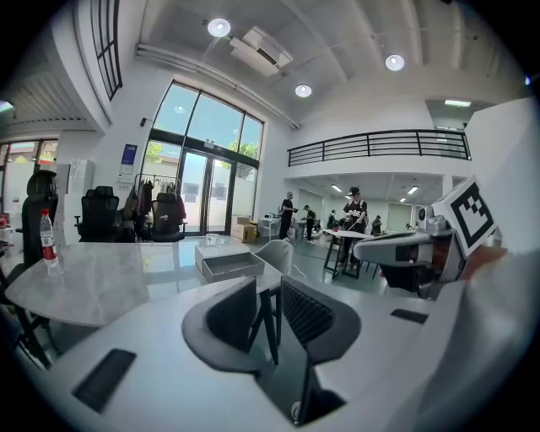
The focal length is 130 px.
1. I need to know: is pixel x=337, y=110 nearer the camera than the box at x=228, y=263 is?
no
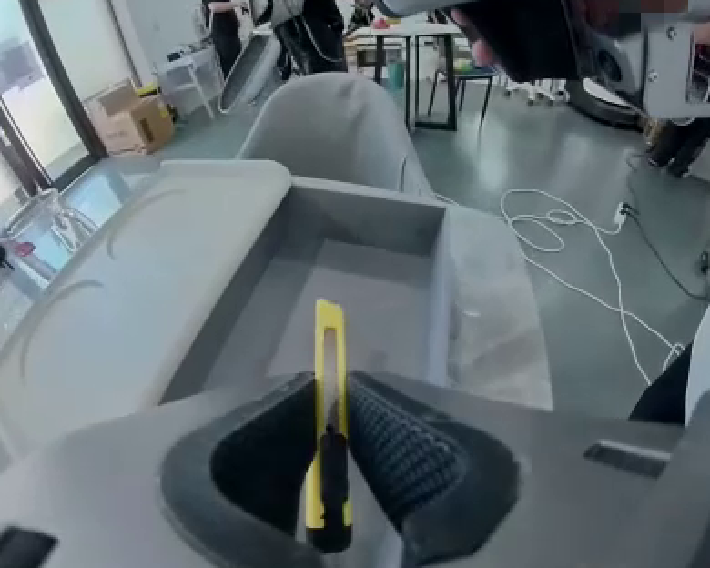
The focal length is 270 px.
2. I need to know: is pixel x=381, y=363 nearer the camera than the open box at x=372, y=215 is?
yes
